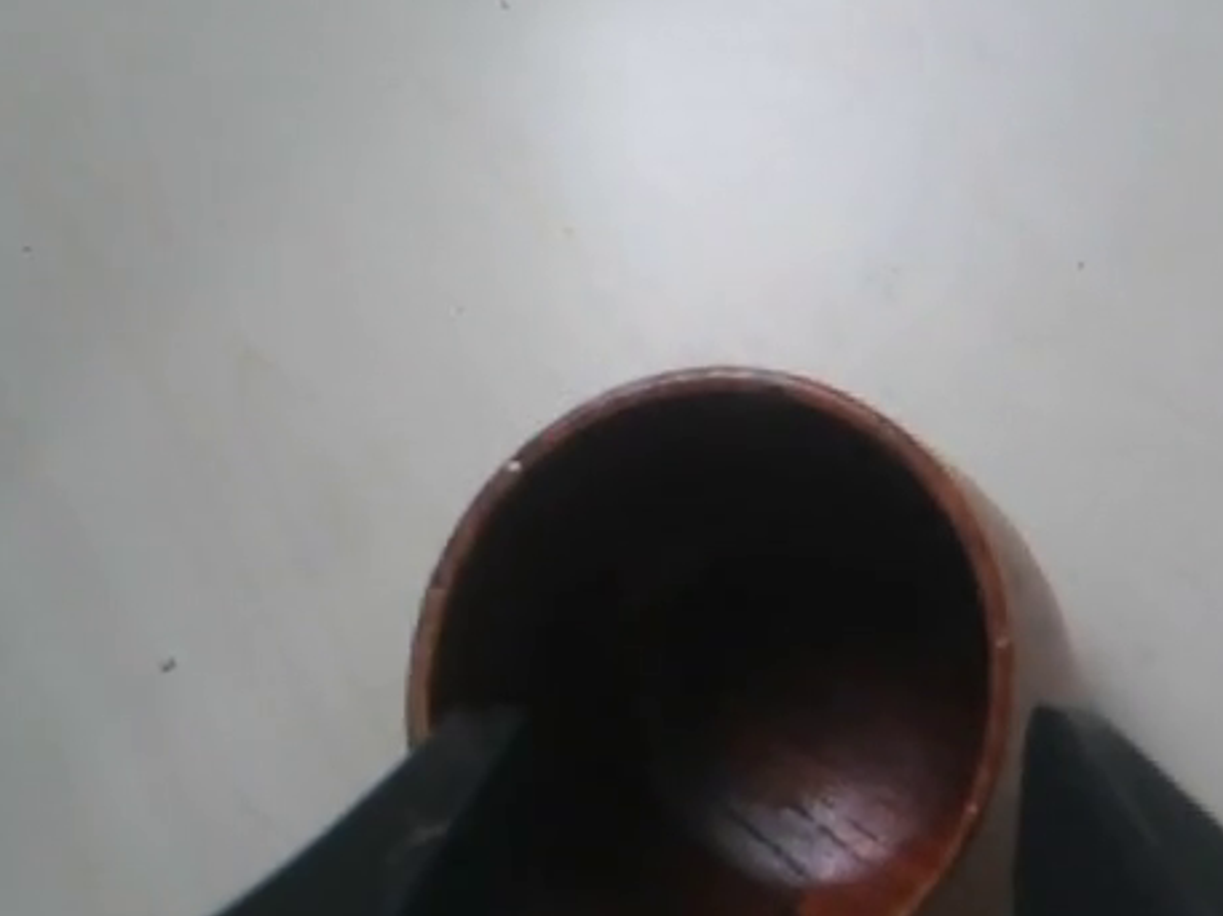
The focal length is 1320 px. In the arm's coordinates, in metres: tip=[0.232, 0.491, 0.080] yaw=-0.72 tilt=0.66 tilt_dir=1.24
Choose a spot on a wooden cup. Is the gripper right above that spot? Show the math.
Wooden cup: pixel (774, 638)
Going straight down, the gripper lands at: (928, 790)
Error right in the image ≈ -0.025 m
Error up in the image ≈ 0.024 m
Image right, in the arm's axes = (cos(yaw), sin(yaw)) = (cos(-0.72), sin(-0.72)) = (0.752, -0.659)
Image up, in the arm's axes = (-sin(yaw), cos(yaw)) = (0.659, 0.752)
Move = error right · image right + error up · image up = -0.025 · (0.752, -0.659) + 0.024 · (0.659, 0.752) = (-0.003, 0.035) m
Target = tip + move = (0.232, 0.491) + (-0.003, 0.035) = (0.229, 0.526) m
Length of the move = √((-0.003)² + 0.035²) = 0.035 m
Lined up (within 0.02 m)? 0.035 ≥ 0.02, so no
